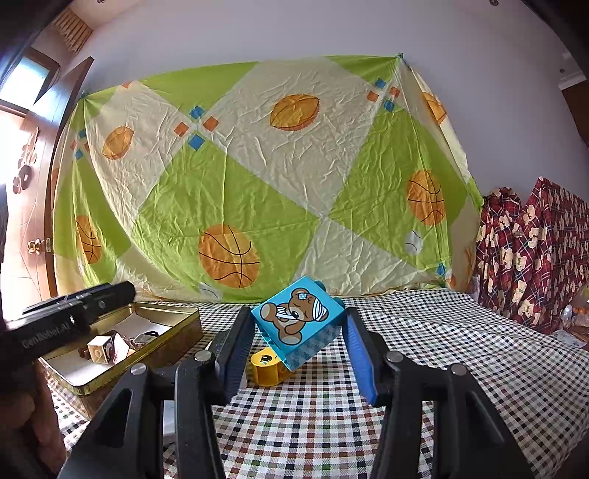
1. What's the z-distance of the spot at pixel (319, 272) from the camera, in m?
0.55 m
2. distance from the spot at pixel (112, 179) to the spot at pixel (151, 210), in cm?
20 cm
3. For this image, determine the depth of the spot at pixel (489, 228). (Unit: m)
0.53 m
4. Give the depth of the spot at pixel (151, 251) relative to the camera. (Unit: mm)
525 mm
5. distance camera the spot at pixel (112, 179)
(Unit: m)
0.48 m
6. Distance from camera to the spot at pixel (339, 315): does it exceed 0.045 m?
yes
